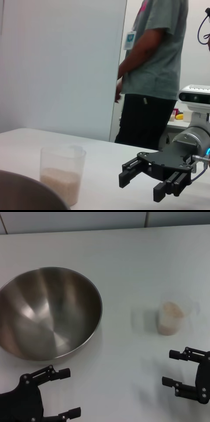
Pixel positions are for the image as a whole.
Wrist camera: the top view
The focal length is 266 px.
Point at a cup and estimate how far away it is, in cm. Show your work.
Pixel: (61, 175)
Opposite edges: (39, 170), (81, 177)
Apparent span = √((81 − 39)² + (177 − 170)²) = 43 px
True span ≈ 6.0 cm
Depth = focal length × true span / apparent span = 266 × 6.0 / 43 = 37.1 cm
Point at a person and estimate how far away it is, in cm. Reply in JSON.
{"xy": [152, 70], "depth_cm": 100.5}
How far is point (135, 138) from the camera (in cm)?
104.5
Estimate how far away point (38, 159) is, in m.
0.585
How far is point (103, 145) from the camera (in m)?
0.759
